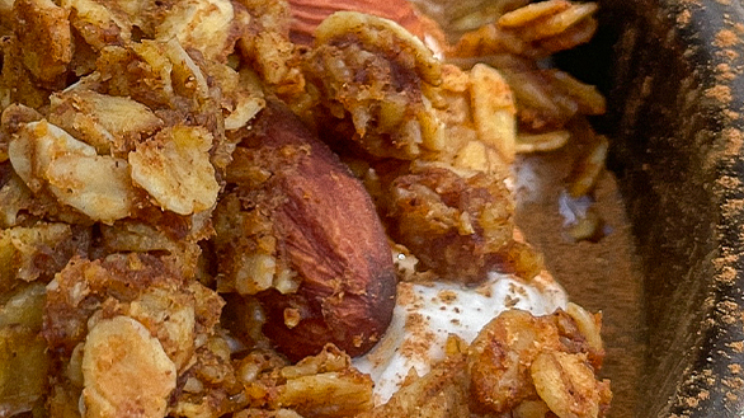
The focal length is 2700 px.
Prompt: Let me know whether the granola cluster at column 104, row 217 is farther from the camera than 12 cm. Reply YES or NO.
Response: YES

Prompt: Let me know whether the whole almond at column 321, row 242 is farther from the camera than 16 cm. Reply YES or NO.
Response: YES

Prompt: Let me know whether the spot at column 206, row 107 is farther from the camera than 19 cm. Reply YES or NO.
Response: YES

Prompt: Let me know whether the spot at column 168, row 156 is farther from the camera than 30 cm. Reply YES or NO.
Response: NO

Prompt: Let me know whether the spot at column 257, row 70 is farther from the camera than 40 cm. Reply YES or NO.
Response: NO

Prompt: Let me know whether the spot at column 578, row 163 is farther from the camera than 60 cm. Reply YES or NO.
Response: NO

